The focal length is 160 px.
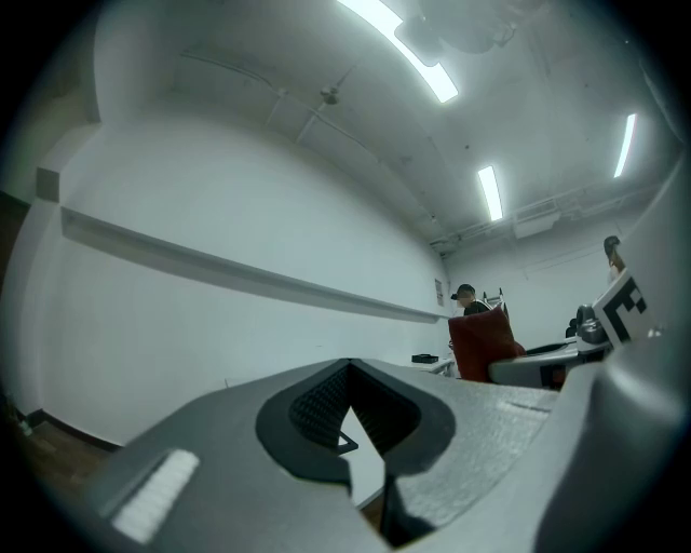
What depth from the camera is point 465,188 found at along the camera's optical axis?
216.8cm

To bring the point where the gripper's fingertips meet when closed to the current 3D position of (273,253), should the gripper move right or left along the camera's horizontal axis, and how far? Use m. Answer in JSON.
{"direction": "left", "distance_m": 0.524}

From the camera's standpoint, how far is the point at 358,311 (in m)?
1.674

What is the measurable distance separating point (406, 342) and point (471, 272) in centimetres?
262.2

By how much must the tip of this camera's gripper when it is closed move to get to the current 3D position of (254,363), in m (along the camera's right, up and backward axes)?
(-0.616, -0.523, -0.812)

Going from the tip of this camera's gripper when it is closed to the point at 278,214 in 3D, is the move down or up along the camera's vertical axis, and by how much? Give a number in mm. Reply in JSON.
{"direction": "up", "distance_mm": 550}

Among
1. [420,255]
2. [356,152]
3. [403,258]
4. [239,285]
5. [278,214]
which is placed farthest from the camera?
[420,255]

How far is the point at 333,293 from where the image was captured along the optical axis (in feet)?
4.855

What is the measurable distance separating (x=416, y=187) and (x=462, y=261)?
236.0 centimetres

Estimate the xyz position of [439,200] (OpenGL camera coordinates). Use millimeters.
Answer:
(1654, 1347, -2483)

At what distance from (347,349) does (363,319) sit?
14.74 inches

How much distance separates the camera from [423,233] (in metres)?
3.116

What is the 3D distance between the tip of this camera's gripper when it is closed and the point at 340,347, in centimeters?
142.5

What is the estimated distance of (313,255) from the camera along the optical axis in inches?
52.38

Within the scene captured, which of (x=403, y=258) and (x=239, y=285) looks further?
(x=403, y=258)

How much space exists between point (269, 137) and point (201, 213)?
113.3 cm

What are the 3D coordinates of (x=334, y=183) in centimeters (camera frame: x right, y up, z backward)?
(-13.9, 110.2, -175.6)

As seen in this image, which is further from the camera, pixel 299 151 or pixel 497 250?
pixel 497 250

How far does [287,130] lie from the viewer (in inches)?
53.87

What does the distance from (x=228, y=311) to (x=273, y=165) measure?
51.24 inches

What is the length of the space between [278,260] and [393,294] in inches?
55.36

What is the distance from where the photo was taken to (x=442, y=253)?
374.0cm

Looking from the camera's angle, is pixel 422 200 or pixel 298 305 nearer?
pixel 298 305

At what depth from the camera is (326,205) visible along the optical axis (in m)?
1.581

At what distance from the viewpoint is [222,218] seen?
0.905 m

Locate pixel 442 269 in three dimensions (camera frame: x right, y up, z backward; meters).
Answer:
(2.324, 0.175, -3.605)

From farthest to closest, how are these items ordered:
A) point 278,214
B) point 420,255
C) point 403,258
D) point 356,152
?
point 420,255, point 403,258, point 356,152, point 278,214
